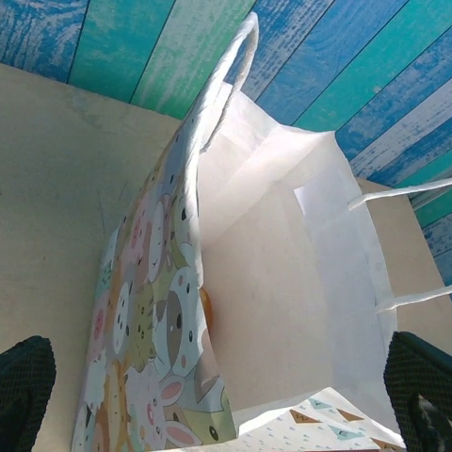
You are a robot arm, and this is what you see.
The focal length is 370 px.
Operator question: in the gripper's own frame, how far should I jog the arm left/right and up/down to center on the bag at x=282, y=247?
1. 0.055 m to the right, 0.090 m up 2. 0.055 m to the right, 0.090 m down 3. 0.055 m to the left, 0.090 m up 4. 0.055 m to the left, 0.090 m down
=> 2. 0.055 m to the right, 0.090 m down
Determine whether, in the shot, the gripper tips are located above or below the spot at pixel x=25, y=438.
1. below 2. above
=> 2. above
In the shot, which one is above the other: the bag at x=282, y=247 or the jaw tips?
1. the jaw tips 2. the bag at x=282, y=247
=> 2. the bag at x=282, y=247
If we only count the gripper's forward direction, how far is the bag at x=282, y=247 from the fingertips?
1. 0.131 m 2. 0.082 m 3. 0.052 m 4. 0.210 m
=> 4. 0.210 m
